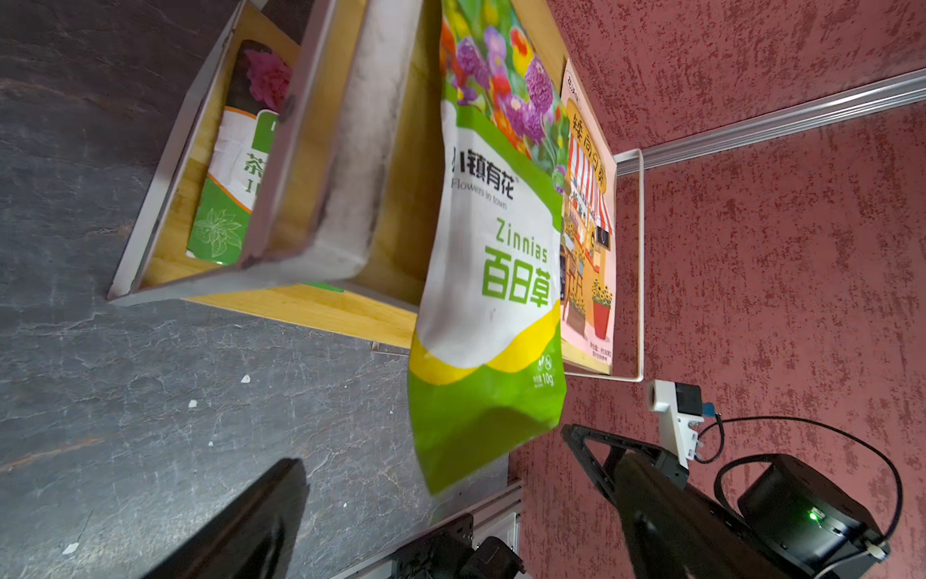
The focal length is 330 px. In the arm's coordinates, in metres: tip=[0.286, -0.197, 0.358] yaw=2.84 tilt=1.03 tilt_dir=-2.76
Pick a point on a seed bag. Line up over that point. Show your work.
Seed bag: at (486, 382)
Spot straight below the gripper: (460, 471)
Error right in the picture ≈ 0.030 m
Error up in the picture ≈ 0.019 m
Picture right, in the arm's axes = (cos(yaw), sin(yaw)) = (cos(2.84), sin(2.84)) = (-0.955, 0.297)
Picture up, in the arm's axes = (-sin(yaw), cos(yaw)) = (-0.297, -0.955)
Move = error right * picture right + error up * picture up = 0.030 * (-0.955, 0.297) + 0.019 * (-0.297, -0.955) = (-0.034, -0.009) m
Goal = tip + move = (0.286, -0.197) + (-0.034, -0.009) = (0.252, -0.206) m
Length of the move = sqrt((-0.034)^2 + (-0.009)^2) = 0.035 m
Lined up already (within 0.02 m)? 0.035 >= 0.02, so no
